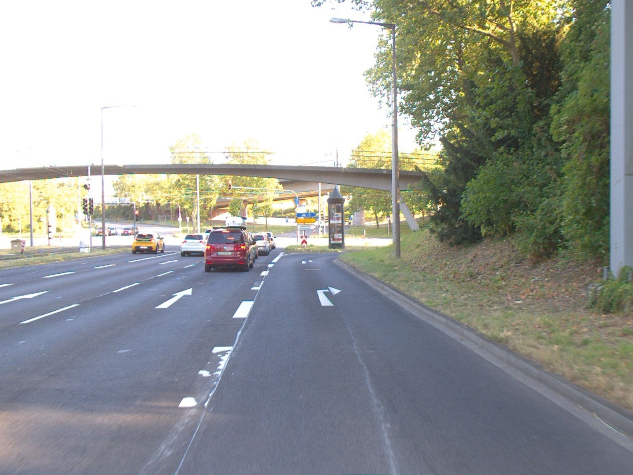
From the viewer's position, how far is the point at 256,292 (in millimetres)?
16980

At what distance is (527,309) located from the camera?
11.0 metres

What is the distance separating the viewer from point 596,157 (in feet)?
40.2

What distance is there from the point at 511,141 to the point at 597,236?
10.7 meters

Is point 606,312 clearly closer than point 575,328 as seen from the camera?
No

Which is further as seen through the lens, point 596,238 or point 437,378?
point 596,238

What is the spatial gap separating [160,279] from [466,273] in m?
10.3

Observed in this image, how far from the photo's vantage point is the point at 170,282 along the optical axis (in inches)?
821

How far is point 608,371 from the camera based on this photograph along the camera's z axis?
6256 mm

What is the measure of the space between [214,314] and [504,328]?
5763 mm

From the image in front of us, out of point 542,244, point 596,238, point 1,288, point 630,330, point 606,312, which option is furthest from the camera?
point 1,288

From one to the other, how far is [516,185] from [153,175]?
39026 mm

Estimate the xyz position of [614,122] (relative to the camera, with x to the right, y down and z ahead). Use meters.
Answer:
(4.59, -1.69, 9.95)

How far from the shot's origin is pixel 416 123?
106ft

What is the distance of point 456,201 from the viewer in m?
24.2

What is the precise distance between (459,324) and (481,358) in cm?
218

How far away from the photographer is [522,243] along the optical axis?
1602 cm

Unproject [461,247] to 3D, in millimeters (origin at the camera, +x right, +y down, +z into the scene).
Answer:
(5328, 339, 24034)

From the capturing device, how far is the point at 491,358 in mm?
8050

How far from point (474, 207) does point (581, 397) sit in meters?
14.2

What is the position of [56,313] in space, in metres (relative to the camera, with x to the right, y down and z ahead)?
(-5.12, 1.43, 13.34)

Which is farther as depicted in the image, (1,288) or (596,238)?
(1,288)

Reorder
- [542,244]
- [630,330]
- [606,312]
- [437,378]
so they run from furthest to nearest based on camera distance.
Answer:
[542,244] → [606,312] → [630,330] → [437,378]
